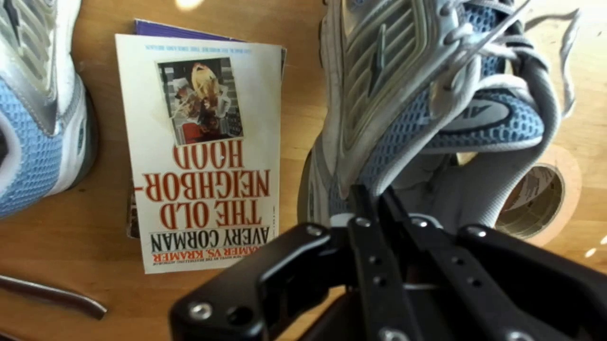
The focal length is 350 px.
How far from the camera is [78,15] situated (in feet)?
0.82

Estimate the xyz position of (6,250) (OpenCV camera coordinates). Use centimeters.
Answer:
(-25.4, 6.7, 29.6)

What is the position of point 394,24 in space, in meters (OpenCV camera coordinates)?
(0.039, -0.065, 0.155)

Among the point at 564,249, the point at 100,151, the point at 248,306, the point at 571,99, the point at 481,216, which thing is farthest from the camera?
the point at 564,249

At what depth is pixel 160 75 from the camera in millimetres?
230

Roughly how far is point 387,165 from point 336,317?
0.258 feet

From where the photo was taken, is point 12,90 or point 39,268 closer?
point 12,90

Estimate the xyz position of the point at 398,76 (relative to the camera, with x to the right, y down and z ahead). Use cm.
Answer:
(3.8, -4.0, 14.5)

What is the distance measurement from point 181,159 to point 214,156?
0.02m

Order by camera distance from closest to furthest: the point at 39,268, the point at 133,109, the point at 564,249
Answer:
the point at 133,109 → the point at 39,268 → the point at 564,249

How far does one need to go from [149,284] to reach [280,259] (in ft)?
0.93

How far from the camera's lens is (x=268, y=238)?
28.9cm

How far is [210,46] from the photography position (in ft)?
0.76

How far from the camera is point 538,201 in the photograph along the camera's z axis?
36.2cm

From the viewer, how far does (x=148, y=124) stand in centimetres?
23.8

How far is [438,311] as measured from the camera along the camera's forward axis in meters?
0.09

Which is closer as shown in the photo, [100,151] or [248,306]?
[248,306]

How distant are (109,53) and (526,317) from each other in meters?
0.29

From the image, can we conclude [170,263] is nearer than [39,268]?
Yes

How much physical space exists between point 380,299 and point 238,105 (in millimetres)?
197

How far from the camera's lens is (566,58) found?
0.33 metres

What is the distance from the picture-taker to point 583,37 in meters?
0.34

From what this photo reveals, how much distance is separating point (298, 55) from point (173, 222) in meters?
0.17
